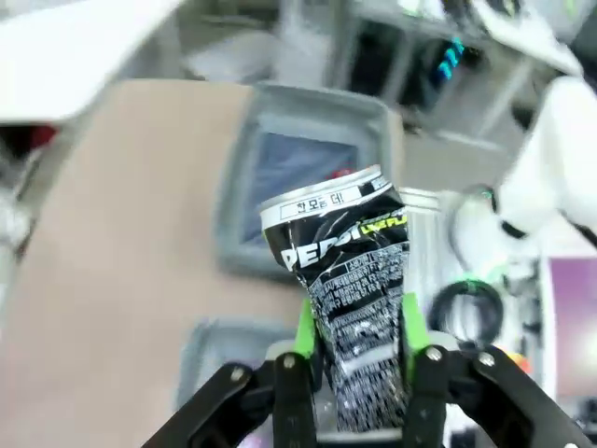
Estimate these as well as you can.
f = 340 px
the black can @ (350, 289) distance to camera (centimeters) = 11.6
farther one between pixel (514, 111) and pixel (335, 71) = pixel (514, 111)
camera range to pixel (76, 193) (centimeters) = 47.7
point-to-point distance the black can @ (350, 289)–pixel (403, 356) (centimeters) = 3.3
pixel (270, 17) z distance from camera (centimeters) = 225.6
